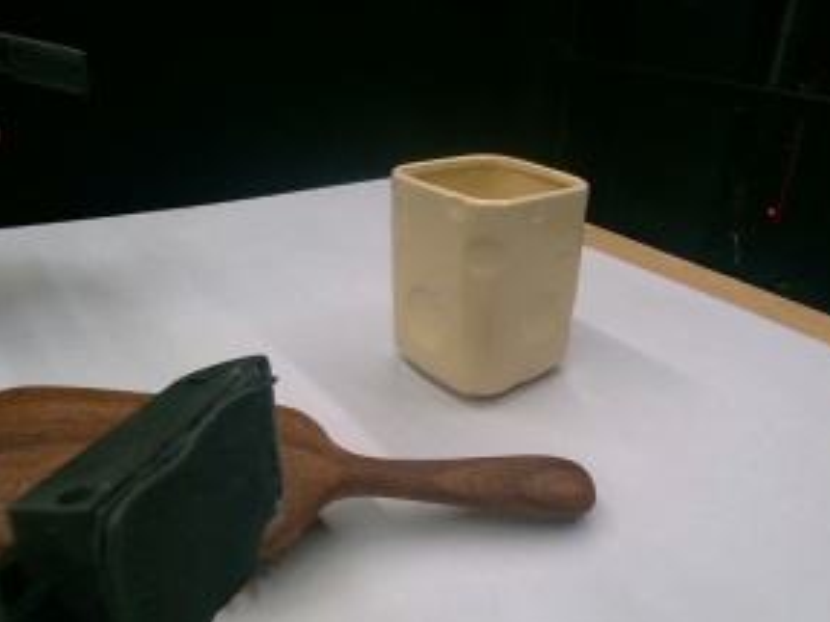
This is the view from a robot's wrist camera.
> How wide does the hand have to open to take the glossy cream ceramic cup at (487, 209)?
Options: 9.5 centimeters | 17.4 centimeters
9.5 centimeters
